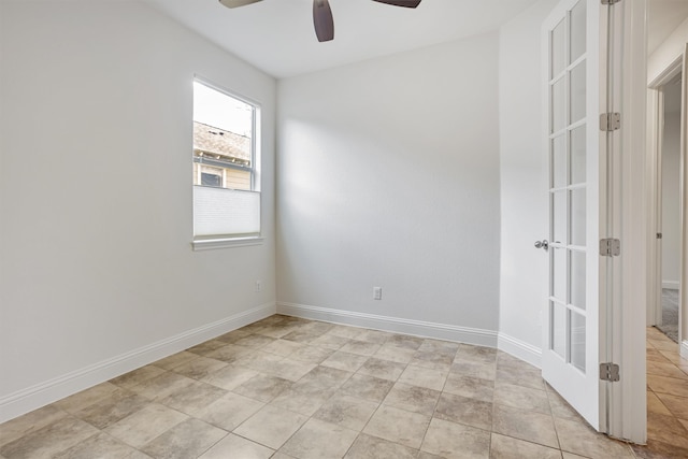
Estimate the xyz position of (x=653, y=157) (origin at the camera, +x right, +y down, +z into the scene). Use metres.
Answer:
(3.09, -0.72, 3.25)

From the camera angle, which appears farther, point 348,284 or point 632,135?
point 348,284

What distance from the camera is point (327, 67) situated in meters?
3.46

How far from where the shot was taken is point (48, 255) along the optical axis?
1954 mm

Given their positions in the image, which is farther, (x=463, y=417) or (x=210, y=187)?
(x=210, y=187)

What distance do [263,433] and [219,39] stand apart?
3.11 m

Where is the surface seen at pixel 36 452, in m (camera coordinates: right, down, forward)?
(-1.46, 1.05, 1.54)

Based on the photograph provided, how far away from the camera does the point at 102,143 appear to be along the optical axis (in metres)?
2.20

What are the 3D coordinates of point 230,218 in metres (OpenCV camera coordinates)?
(-1.14, -0.11, 3.27)

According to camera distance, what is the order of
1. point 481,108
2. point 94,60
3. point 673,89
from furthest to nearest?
point 673,89 > point 481,108 > point 94,60

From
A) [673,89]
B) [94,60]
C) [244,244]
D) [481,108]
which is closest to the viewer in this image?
[94,60]

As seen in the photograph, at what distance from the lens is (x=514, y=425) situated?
5.71 feet

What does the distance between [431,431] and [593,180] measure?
5.07ft

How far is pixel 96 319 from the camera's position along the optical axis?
85.8 inches

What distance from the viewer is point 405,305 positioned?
3.16 meters

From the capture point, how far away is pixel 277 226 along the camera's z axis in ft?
12.5

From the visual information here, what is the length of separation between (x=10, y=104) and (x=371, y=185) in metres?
2.59

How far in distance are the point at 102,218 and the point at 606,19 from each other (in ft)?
10.4

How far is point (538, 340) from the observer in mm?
2469

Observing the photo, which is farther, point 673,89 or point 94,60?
point 673,89

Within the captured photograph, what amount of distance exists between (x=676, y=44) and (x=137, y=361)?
5083mm

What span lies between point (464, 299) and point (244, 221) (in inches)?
90.8

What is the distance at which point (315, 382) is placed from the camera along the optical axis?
222 cm
